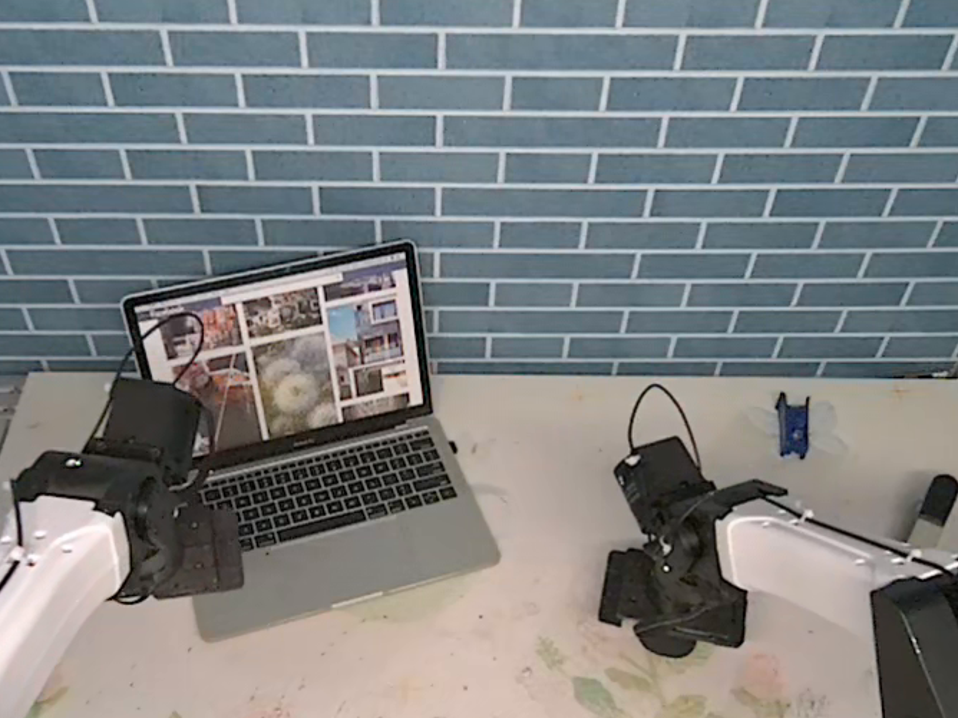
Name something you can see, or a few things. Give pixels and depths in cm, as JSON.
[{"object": "blue binder clip", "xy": [795, 420], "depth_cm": 117.4}]
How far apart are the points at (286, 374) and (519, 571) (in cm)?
32.0
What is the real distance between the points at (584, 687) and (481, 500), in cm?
23.6
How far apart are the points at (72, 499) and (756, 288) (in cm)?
82.2
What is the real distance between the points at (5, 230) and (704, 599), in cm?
79.7
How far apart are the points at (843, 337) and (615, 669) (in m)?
0.515
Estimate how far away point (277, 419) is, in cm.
113.3
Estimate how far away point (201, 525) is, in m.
0.818
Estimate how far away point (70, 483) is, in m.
0.625
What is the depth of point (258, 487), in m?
1.122
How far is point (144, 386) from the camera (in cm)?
71.6
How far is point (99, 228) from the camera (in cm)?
110.1
